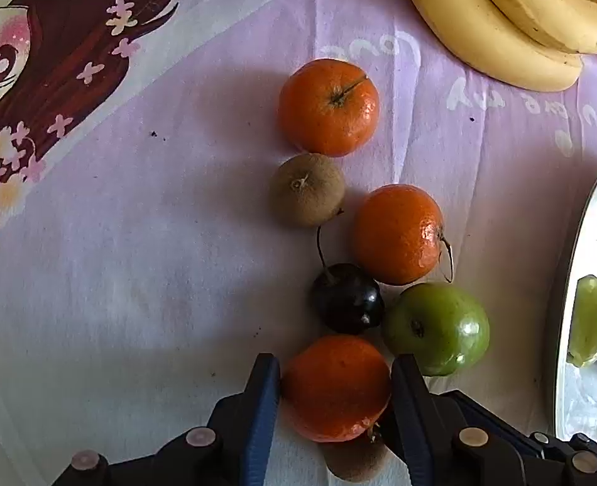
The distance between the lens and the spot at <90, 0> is 5.0 inches.
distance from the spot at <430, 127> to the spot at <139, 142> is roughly 4.9 inches
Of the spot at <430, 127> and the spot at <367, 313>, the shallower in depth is the spot at <367, 313>.
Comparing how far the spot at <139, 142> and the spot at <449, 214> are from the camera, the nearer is the spot at <139, 142>.
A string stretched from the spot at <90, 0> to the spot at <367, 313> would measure 6.9 inches.
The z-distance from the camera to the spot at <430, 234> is 5.1 inches.
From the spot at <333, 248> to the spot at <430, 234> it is 1.5 inches.
